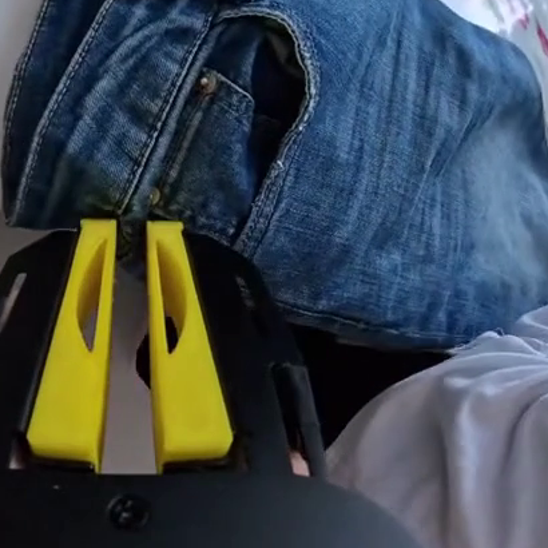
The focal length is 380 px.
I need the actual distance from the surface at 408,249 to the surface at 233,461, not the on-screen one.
19.8cm
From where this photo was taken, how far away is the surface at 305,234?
18.4cm
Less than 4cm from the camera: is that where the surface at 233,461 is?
No
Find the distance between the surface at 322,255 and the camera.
19.5cm
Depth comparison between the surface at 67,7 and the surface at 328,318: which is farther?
The surface at 328,318
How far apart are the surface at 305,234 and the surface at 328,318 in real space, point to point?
5.4cm
